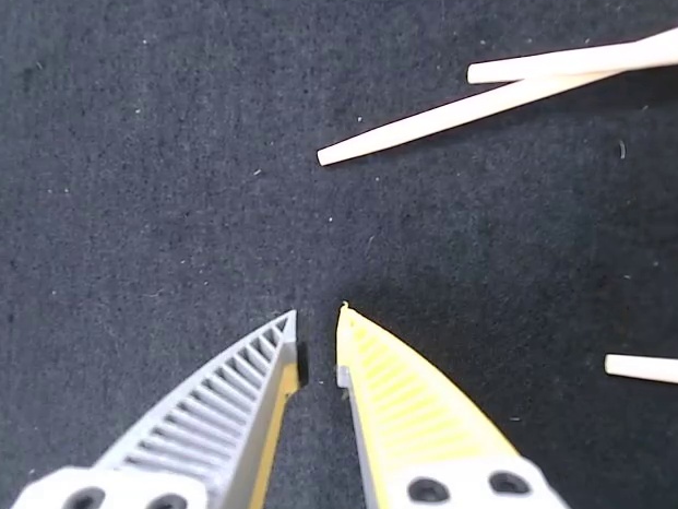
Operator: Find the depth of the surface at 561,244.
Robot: 4.9 in
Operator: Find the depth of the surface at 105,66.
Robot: 5.8 in
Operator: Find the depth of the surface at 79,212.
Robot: 5.9 in
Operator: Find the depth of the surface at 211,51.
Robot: 5.6 in
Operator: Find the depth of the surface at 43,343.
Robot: 5.9 in
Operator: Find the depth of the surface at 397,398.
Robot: 3.8 in
